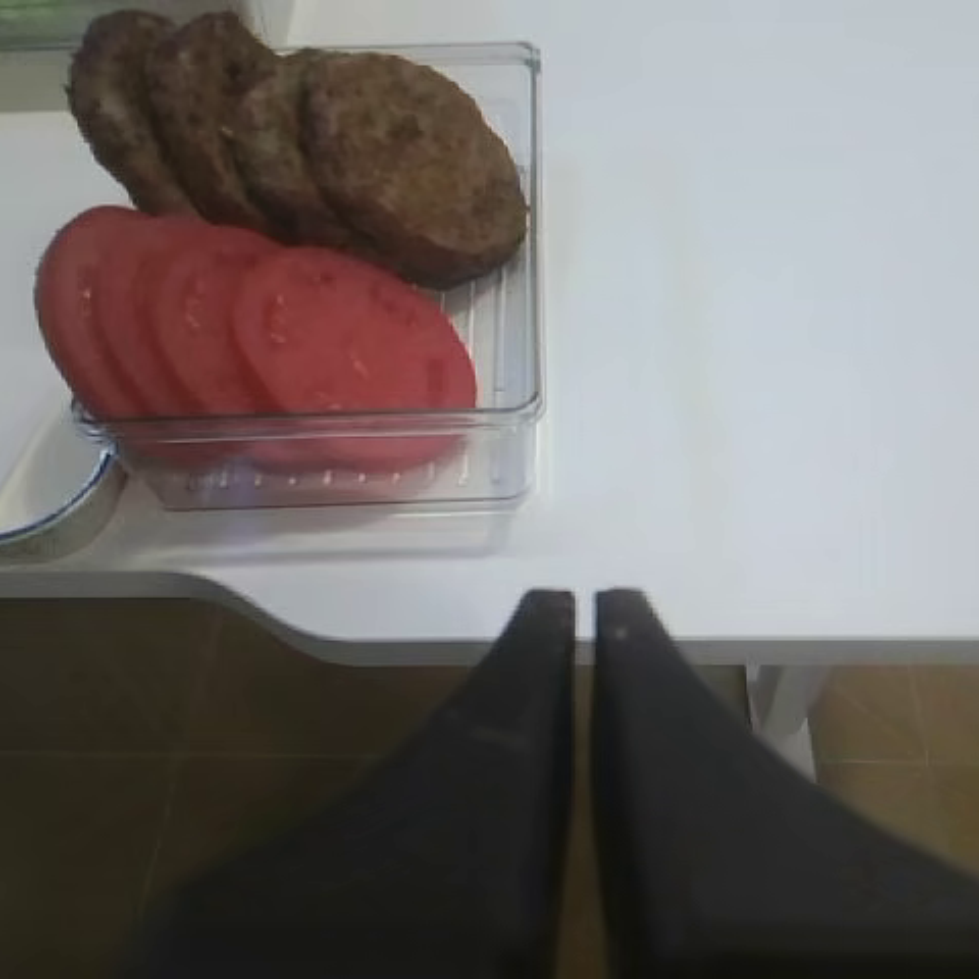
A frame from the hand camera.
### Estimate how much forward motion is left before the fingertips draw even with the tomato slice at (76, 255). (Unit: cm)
About 18.8 cm, forward only.

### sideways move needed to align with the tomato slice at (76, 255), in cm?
14.6 cm left to line up with the tomato slice at (76, 255).

